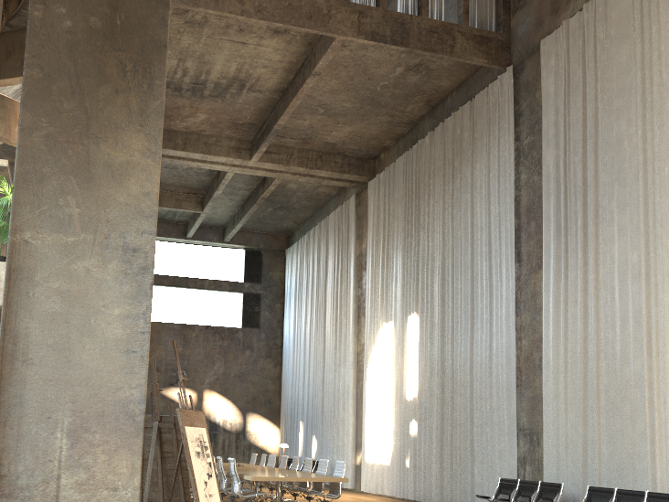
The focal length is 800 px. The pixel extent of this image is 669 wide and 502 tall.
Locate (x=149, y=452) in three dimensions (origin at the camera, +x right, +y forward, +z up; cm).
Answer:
(-192, 815, -208)

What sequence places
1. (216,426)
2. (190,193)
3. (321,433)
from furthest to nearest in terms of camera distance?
(216,426) > (190,193) > (321,433)

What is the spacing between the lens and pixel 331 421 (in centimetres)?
2408

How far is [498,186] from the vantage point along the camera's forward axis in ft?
52.4

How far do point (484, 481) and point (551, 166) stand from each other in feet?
19.7

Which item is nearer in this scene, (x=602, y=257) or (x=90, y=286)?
(x=90, y=286)

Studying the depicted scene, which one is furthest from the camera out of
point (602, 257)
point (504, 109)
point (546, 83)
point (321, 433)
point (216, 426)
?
point (216, 426)

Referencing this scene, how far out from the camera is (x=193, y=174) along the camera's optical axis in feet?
81.6

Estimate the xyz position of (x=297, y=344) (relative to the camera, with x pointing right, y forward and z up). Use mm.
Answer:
(-1322, 28417, -3325)

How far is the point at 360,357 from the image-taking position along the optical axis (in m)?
22.7

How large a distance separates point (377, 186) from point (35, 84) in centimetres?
1623

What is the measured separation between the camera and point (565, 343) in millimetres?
13178

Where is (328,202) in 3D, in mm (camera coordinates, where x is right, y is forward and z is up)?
(-205, 27124, 1596)

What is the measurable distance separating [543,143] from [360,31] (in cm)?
399

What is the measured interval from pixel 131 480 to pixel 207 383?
24.2m

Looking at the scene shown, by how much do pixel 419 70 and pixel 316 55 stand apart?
253cm

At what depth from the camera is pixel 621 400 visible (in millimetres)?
11723

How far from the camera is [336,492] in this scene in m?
13.2

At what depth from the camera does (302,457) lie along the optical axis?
2631 centimetres

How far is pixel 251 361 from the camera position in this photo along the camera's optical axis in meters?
30.5

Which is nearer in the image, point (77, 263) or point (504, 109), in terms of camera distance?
point (77, 263)

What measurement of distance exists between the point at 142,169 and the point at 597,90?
915 centimetres

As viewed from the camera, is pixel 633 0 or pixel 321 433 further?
pixel 321 433
